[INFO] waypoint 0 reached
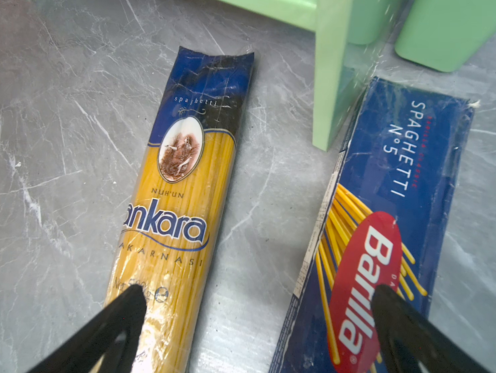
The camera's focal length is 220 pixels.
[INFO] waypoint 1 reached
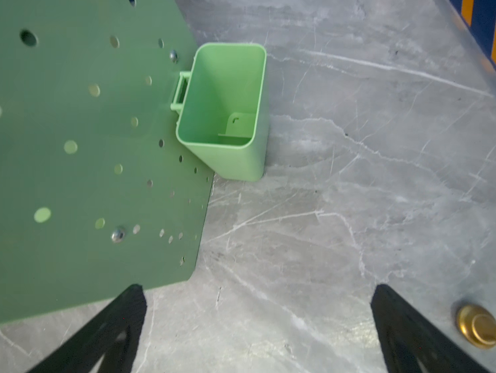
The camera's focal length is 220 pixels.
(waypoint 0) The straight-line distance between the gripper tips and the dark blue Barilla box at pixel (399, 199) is 10 centimeters.
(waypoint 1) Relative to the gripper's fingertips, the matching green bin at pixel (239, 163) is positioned 2 centimeters to the left, 0 centimeters up and 11 centimeters forward.
